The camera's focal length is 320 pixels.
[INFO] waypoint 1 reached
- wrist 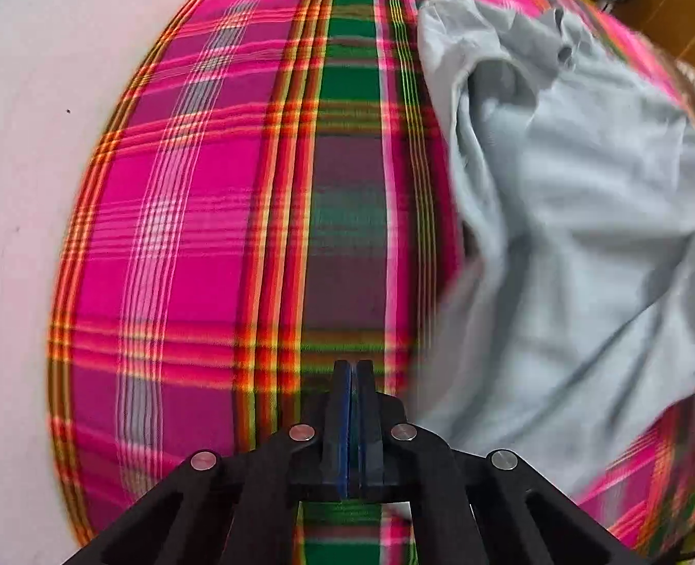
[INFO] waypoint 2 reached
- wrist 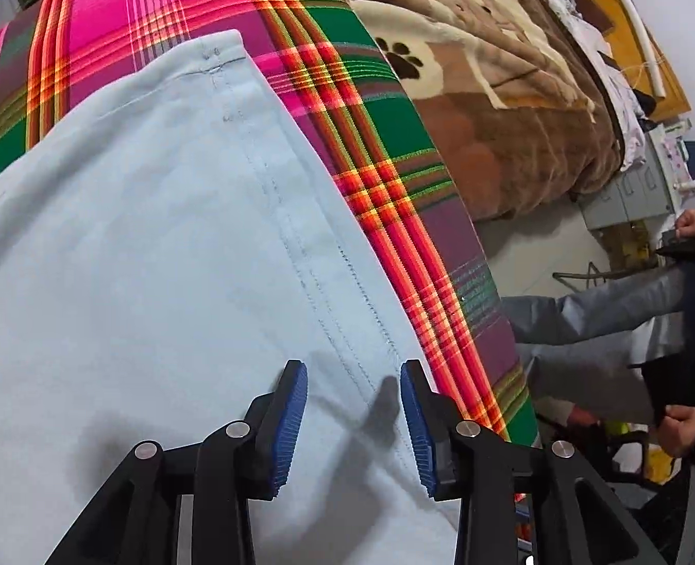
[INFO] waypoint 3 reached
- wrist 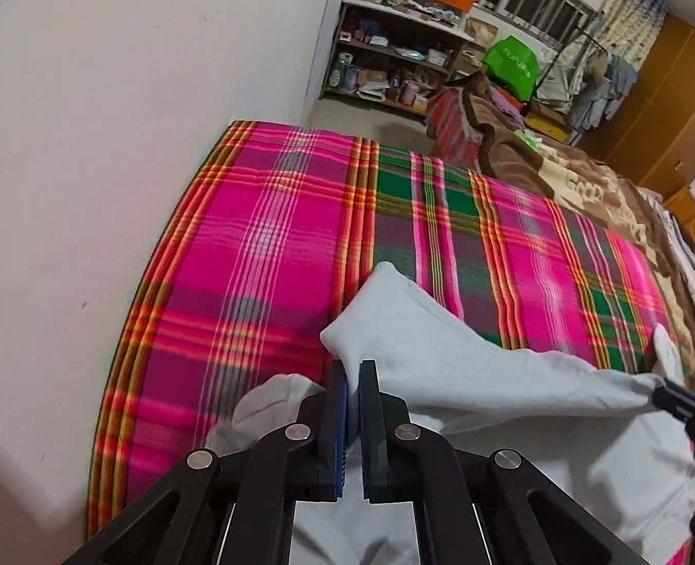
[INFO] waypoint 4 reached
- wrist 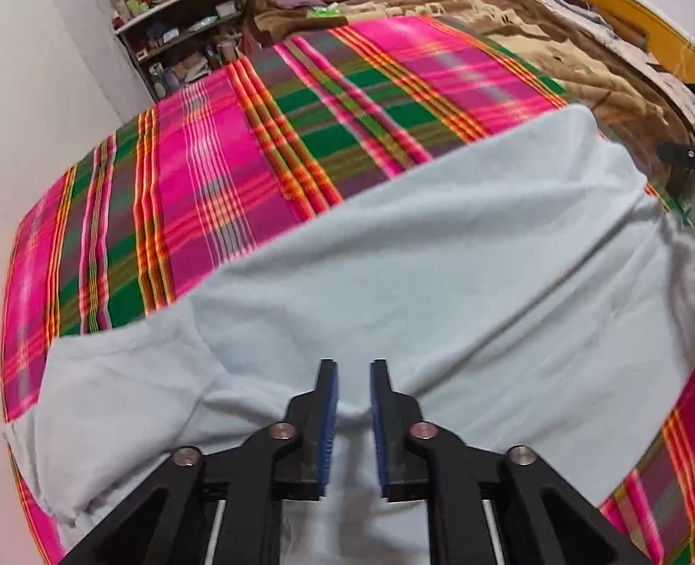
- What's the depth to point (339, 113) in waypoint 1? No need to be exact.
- ~16 cm
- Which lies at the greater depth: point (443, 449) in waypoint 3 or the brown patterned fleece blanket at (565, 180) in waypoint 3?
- the brown patterned fleece blanket at (565, 180) in waypoint 3
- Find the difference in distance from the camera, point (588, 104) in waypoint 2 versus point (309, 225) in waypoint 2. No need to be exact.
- ~59 cm
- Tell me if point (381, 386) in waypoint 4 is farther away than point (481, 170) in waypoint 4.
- no
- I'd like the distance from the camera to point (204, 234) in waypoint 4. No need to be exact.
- ~19 cm
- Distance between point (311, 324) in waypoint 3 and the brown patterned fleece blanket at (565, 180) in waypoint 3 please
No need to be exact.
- ~133 cm
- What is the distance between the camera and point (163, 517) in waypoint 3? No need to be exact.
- ~5 cm
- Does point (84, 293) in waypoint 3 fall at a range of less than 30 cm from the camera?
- yes
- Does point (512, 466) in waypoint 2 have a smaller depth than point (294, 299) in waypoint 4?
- yes
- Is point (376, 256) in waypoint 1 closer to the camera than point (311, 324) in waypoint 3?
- yes
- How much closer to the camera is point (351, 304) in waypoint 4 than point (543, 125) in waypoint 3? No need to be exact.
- 170 cm
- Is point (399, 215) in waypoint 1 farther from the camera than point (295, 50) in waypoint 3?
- no
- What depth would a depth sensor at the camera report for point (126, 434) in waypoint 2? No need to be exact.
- ~10 cm
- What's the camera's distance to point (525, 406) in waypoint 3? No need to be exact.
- ~14 cm
